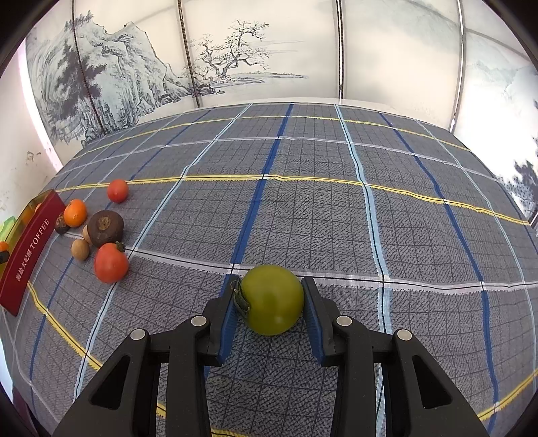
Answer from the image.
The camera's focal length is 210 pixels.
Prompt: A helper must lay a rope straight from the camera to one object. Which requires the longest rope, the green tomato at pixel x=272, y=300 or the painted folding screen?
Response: the painted folding screen

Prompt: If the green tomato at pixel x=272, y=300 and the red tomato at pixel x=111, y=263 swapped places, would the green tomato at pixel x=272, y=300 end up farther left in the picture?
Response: yes

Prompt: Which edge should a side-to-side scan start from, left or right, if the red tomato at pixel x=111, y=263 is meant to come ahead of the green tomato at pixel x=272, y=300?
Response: left

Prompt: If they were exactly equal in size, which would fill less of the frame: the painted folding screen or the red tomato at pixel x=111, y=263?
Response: the painted folding screen

